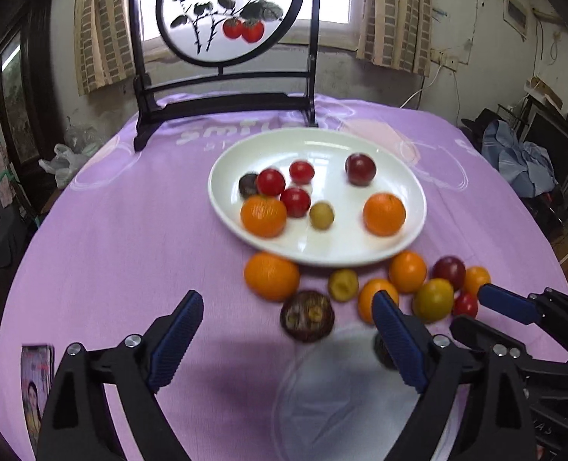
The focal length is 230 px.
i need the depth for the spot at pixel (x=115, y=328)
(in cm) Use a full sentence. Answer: Seen from the camera, the spot at pixel (x=115, y=328) lies at a depth of 15.8 centimeters.
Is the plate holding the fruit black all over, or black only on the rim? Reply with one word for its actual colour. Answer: White
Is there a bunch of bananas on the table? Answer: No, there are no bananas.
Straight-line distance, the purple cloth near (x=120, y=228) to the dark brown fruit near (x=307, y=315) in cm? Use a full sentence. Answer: The straight-line distance between the purple cloth near (x=120, y=228) and the dark brown fruit near (x=307, y=315) is 23.9 centimeters.
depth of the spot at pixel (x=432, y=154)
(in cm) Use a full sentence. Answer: The spot at pixel (x=432, y=154) appears at a camera distance of 35.6 centimeters.
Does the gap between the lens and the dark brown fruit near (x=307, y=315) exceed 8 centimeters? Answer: yep
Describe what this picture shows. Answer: Black gripper arms reach over a table covered with a cloth, where small round fruits lie on and around a plate, with a window and curtains behind.
